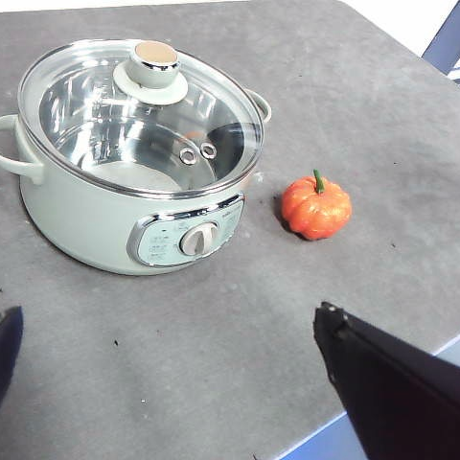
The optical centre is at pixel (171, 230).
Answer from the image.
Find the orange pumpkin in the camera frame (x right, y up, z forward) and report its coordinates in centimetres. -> (17.3, 2.9, 52.0)
